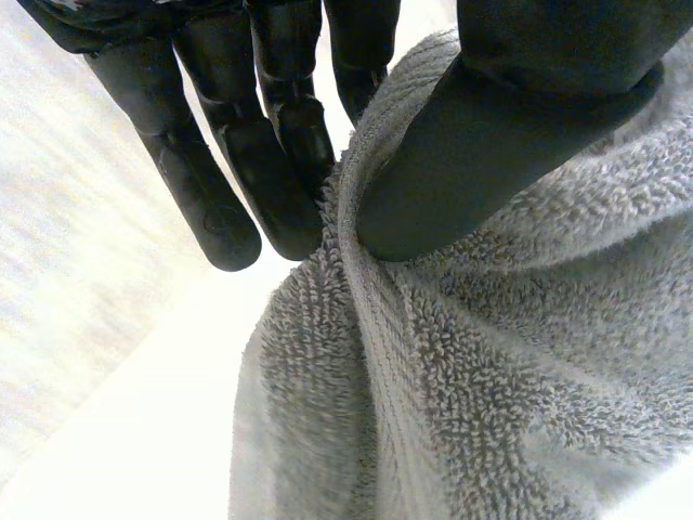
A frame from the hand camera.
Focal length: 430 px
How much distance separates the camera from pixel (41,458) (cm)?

54.3 centimeters

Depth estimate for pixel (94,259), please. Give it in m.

0.555 meters

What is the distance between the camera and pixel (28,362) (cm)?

52.4 centimeters

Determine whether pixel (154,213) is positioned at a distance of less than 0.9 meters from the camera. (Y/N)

Y

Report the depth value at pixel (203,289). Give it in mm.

644 millimeters

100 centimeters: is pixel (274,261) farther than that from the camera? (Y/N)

N

